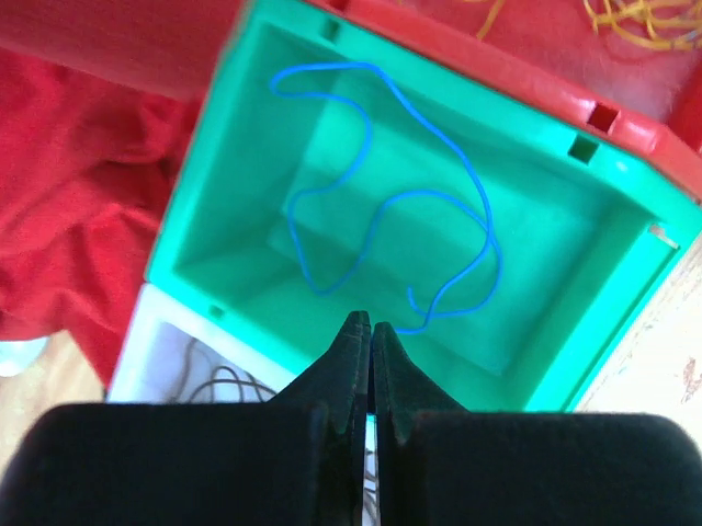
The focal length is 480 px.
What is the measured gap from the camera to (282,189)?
0.243m

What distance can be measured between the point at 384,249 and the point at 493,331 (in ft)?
0.222

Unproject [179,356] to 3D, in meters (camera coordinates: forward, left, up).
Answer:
(0.233, 0.083, -0.046)

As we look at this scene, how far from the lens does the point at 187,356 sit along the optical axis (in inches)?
9.42

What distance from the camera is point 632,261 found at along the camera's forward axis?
169 millimetres

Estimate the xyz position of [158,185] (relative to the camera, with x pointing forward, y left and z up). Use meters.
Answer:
(0.246, 0.098, 0.039)

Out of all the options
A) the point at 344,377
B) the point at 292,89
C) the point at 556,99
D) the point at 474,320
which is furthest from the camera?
the point at 474,320

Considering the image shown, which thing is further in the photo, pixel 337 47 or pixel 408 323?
pixel 408 323

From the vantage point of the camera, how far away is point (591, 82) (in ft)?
0.638

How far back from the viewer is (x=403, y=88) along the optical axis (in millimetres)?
158

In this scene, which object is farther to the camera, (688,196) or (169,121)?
(169,121)

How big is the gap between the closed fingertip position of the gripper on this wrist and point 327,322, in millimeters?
62

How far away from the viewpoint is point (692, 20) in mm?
178

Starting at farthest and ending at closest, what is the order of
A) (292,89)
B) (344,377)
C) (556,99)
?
(292,89)
(556,99)
(344,377)

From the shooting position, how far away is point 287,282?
0.229 meters

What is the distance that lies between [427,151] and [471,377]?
109 mm

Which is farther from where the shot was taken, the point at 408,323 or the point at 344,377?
the point at 408,323

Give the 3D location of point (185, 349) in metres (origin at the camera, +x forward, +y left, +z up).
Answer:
(0.234, 0.080, -0.042)

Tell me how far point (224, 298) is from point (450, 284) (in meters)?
0.108

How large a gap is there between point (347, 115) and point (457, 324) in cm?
11.8

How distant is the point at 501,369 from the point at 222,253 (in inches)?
5.73

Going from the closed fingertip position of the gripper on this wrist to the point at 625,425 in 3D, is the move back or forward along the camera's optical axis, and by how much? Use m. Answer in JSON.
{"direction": "back", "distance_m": 0.116}

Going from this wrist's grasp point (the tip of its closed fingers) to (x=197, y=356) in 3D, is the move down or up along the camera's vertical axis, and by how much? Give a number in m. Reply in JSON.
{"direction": "down", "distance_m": 0.029}

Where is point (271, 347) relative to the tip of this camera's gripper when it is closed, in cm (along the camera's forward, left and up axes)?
(3.3, 3.7, -1.2)

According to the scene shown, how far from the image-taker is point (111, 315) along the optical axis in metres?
0.245

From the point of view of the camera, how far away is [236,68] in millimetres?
168

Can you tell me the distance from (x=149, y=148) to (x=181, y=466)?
0.770ft
